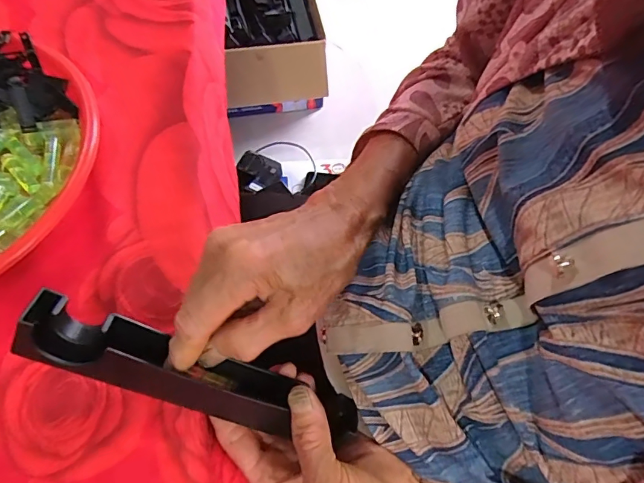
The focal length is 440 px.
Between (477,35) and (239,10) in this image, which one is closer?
(477,35)

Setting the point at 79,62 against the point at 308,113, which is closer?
the point at 79,62

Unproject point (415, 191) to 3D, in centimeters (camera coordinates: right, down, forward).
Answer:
(6.2, -3.3, 29.1)

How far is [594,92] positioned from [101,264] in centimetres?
30.2

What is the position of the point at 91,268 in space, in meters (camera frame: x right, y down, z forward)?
(-0.156, 0.019, 0.305)

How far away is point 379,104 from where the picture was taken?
1.156 metres

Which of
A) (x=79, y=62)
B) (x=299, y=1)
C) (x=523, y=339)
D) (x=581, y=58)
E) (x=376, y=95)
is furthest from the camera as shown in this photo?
(x=376, y=95)

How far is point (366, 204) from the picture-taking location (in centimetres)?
27.3

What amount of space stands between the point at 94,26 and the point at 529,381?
449mm

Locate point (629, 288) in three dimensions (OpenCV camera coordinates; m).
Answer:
(0.115, 0.018, 0.163)

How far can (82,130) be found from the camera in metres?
0.333

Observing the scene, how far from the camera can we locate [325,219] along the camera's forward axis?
263 millimetres

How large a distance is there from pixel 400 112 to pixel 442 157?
60 mm

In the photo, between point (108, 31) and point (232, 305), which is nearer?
point (232, 305)

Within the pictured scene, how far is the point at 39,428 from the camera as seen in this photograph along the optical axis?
0.259 m

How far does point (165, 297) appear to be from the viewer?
29.8 centimetres

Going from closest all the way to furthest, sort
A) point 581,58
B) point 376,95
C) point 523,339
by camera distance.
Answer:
point 581,58, point 523,339, point 376,95

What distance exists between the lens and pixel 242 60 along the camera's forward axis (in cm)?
88.8

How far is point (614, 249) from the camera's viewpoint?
160 millimetres

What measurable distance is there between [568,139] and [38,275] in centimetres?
31.8

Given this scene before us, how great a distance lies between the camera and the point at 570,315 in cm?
18.5

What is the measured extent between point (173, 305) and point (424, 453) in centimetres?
18.0

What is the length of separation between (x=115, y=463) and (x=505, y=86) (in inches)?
11.82
